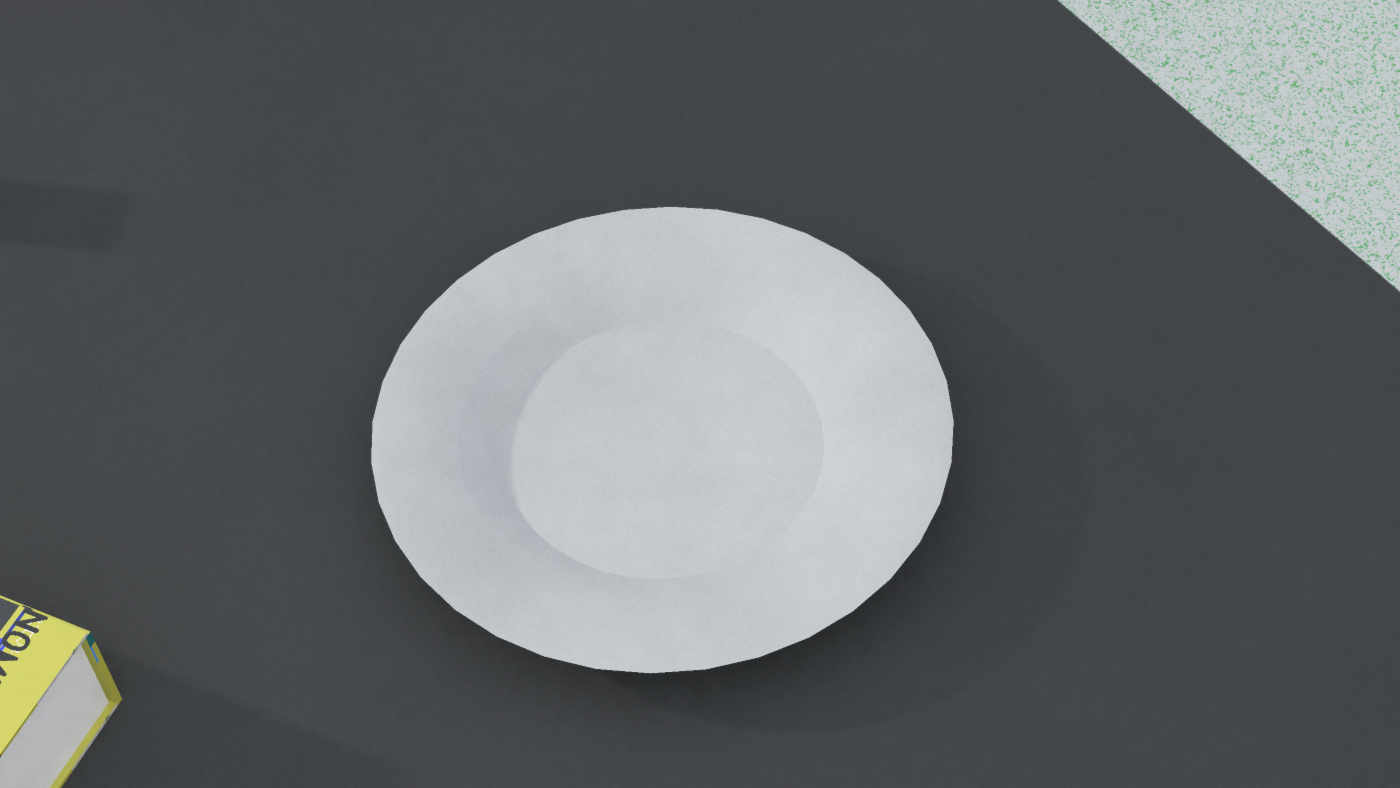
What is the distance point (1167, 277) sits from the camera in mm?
615

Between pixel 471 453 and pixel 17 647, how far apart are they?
0.125 meters

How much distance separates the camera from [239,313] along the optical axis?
0.618 m

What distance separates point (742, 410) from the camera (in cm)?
58.6

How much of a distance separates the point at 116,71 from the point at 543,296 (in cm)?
17.3

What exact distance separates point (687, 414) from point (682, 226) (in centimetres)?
6.0

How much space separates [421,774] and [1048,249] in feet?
0.762

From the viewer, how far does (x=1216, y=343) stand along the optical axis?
1.968ft

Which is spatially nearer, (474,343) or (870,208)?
(474,343)

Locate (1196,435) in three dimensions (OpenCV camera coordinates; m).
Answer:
(0.131, 0.011, 0.581)

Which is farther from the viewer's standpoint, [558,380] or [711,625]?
[558,380]

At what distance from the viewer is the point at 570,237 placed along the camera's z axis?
2.011 feet

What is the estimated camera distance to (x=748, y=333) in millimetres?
601

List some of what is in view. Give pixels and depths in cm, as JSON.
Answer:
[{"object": "plate", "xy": [662, 439], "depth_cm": 58.1}]

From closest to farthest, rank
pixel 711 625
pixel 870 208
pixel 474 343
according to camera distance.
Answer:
1. pixel 711 625
2. pixel 474 343
3. pixel 870 208

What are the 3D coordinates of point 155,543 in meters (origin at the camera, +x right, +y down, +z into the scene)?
(-0.141, 0.039, 0.570)

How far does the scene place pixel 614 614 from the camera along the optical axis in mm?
540

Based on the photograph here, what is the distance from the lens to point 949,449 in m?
0.563
